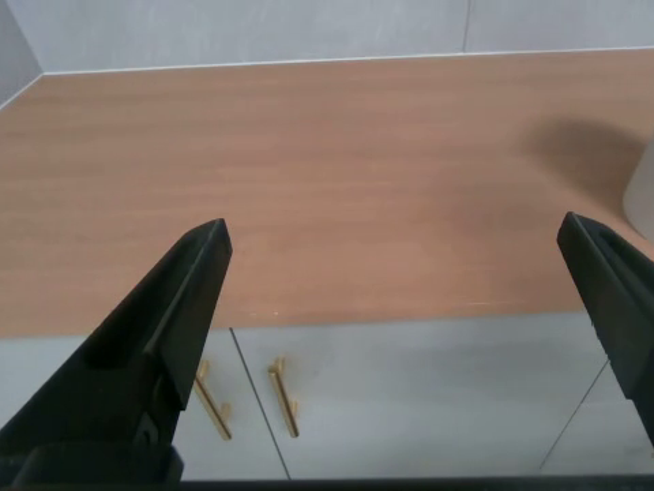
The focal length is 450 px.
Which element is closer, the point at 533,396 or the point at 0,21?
the point at 533,396

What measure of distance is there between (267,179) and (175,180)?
0.378 feet

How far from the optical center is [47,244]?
0.489 metres

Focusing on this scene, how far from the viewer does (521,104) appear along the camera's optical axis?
2.241 ft

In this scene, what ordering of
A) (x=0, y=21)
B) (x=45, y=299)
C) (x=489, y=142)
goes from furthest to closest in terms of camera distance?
(x=0, y=21) → (x=489, y=142) → (x=45, y=299)

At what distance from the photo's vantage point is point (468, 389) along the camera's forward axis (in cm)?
50.9

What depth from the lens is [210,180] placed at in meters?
0.561

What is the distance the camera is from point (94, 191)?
0.557 m

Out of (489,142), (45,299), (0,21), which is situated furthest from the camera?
(0,21)

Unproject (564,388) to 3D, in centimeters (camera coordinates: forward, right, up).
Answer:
(51.7, 29.2, -17.5)

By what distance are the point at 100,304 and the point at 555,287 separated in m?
0.421

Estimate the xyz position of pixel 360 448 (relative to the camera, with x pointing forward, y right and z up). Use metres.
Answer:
(0.645, 0.049, -0.298)

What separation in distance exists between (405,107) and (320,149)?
0.179m

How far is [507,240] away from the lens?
448 mm

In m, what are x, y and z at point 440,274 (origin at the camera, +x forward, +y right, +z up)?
(0.419, 0.110, -0.028)

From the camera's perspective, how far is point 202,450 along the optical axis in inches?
24.96

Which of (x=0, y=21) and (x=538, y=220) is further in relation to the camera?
(x=0, y=21)

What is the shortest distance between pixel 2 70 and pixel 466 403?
89.7 cm

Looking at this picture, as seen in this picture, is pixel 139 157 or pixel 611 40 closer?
pixel 139 157

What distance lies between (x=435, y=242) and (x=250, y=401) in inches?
11.07

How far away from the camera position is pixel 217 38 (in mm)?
818

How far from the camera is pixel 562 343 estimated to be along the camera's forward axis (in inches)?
17.27

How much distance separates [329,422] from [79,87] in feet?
2.298
